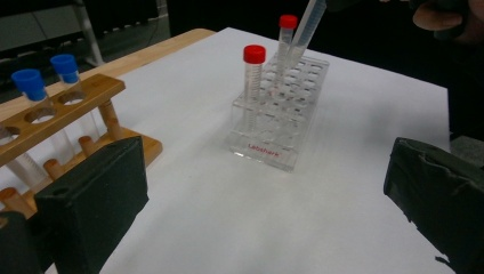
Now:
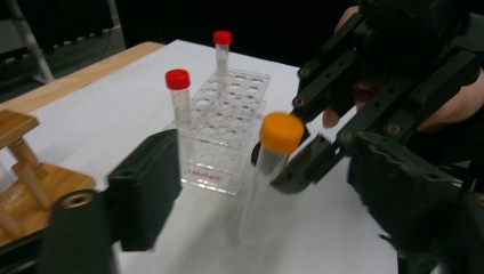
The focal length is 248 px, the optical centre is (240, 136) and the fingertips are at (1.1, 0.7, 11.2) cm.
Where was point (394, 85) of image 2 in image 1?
out of view
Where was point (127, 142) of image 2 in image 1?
[188, 115]
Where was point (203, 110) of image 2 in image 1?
[267, 89]
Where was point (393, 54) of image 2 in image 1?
out of view
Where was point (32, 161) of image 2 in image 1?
[116, 121]
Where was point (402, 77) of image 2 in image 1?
out of view
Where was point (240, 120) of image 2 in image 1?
[303, 100]
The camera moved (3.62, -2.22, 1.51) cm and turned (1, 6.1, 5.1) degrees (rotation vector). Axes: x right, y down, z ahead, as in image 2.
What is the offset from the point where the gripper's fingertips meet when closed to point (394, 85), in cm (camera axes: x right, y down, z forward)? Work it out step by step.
Match in image 1: out of view, so can't triangulate
Estimated depth ≈ 13.1 cm
Right of the camera = (x - centre x) * depth / focal length = (394 - 240) * 13.1 / 248 = 8.1 cm
Down from the camera = (y - centre y) * depth / focal length = (85 - 136) * 13.1 / 248 = -2.7 cm
Offset = (right, down, depth) - fingertips = (8.1, -2.7, 13.1) - (1.1, 0.7, 11.2) = (7.0, -3.4, 1.9) cm
Between the fingers? no
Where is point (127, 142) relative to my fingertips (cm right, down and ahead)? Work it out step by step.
Match in image 1: (188, 115)
Lens distortion: small
With the camera's turn undone = (188, 115) rotated by (-1, -6.1, -5.1) degrees = (158, 125)
Shift in x = 158 - 127 = 31 px
Pixels from centre = 158 - 240 = -82 px
Depth = (focal length * move right - pixels from centre * move ahead) / shift = (248 * 3.62 - (-82) * 1.51) / 31 = (897.76 - (-123.82)) / 31 = 1021.58 / 31 = 33.0 cm
Right of the camera ≈ -15.2 cm
Down from the camera ≈ 0.7 cm
Offset = (right, down, depth) - fingertips = (-15.2, 0.7, 33.0) - (1.1, 0.7, 11.2) = (-16.3, 0.0, 21.8) cm
Between the fingers? no
